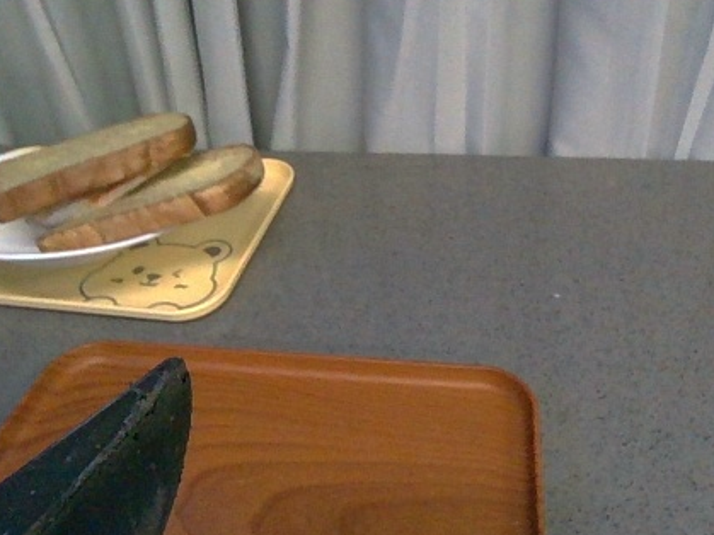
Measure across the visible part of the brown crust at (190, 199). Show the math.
True size ≈ 14.4 cm
Edge pixels: (63, 250), (263, 170)
Size in the image = √((263 − 63)² + (250 − 170)²) = 215 px
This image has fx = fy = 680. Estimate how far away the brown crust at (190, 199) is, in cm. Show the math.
Distance from the camera = focal length × true size ÷ size in the image = 680 × 14.4 ÷ 215 = 45.5 cm
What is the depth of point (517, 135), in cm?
67.8
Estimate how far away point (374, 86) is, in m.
0.645
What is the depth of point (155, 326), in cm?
47.2
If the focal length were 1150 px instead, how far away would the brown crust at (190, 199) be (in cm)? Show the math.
Distance from the camera = focal length × true size ÷ size in the image = 1150 × 14.4 ÷ 215 = 77.0 cm
